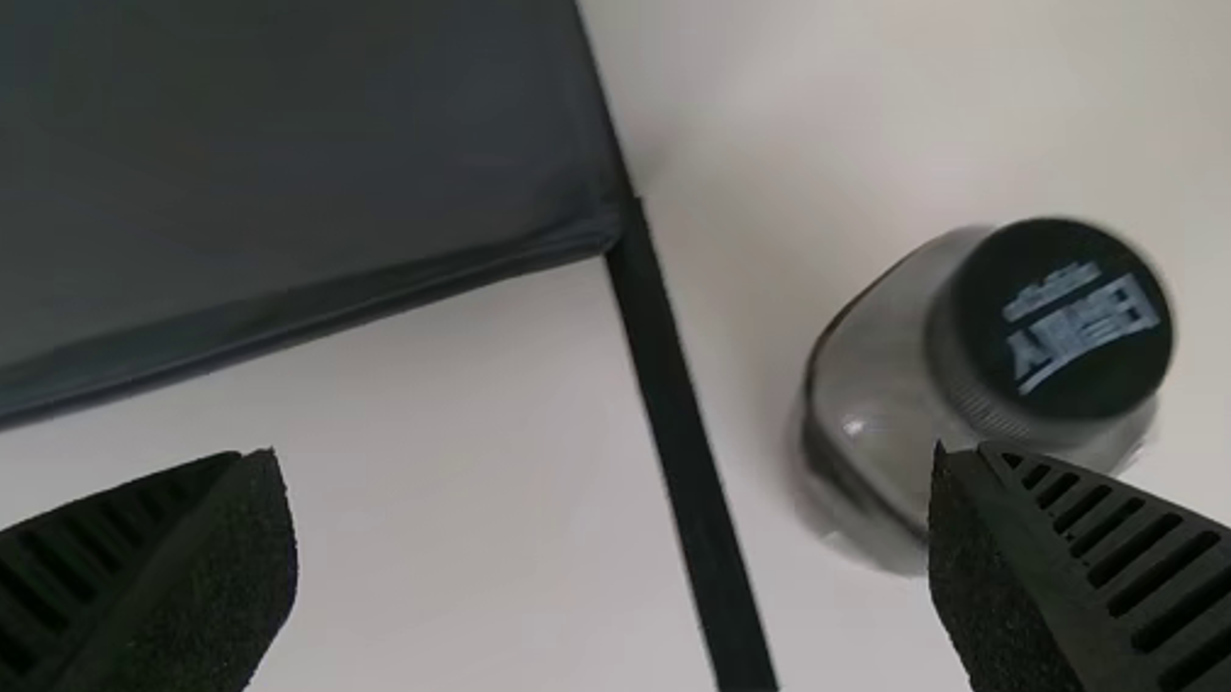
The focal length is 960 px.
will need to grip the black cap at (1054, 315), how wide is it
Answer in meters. About 0.038 meters
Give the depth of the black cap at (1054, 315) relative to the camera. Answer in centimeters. About 16.2 centimeters
